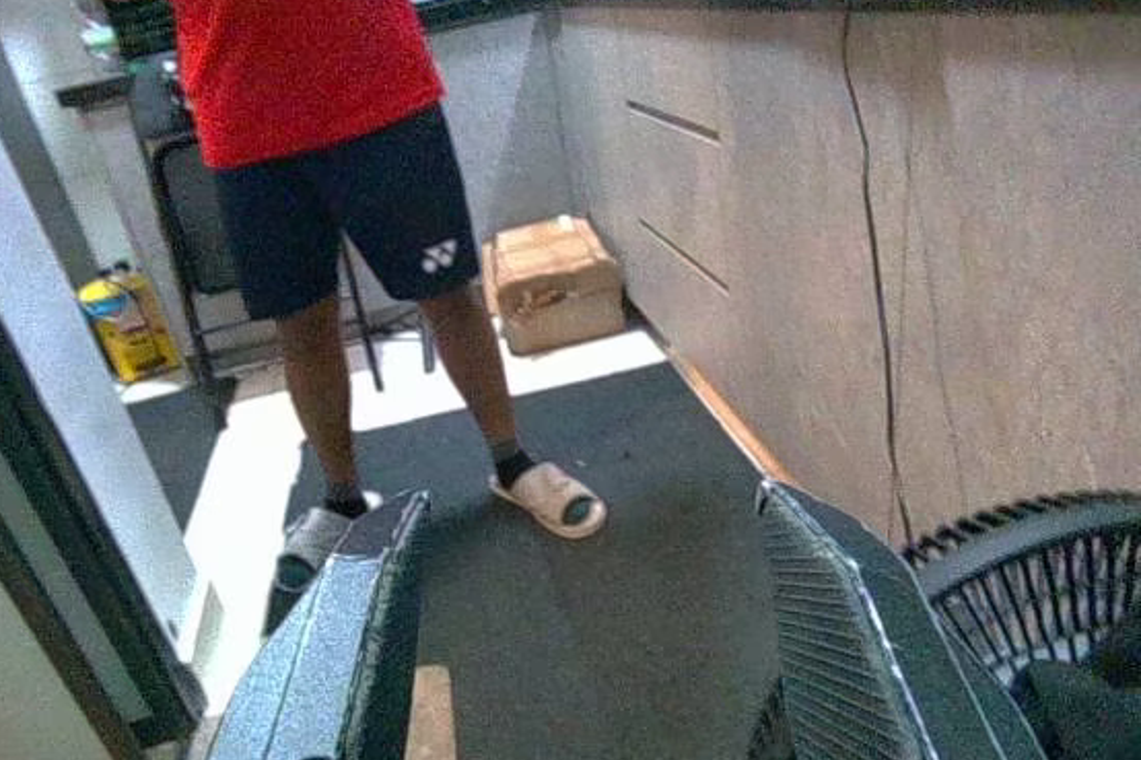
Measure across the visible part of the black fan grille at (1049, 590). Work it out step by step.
Physical span ≈ 7.3 cm
Edges: (1014, 503), (1078, 662)
Span in the image = √((1078 - 1014)² + (662 - 503)²) = 171 px
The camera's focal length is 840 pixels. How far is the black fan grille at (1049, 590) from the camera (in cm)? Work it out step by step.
Depth = focal length · physical span / span in the image = 840 · 7.3 / 171 = 35.9 cm
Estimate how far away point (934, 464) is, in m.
0.88
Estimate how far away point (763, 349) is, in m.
1.27
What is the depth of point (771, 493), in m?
0.11
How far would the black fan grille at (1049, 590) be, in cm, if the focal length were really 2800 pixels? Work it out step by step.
Depth = focal length · physical span / span in the image = 2800 · 7.3 / 171 = 119.5 cm
